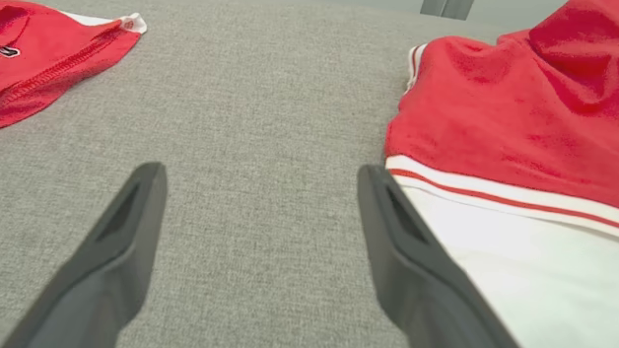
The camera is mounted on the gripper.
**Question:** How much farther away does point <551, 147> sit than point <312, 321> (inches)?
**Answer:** 2.8

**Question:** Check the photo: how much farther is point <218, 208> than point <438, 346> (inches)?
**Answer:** 5.8

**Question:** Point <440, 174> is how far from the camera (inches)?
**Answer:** 9.9

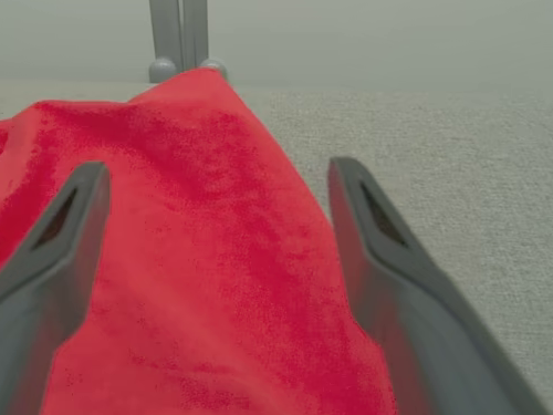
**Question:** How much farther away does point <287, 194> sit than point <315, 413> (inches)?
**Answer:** 1.6

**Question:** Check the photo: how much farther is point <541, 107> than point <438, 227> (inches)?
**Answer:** 4.5

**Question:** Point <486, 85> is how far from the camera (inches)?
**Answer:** 28.9

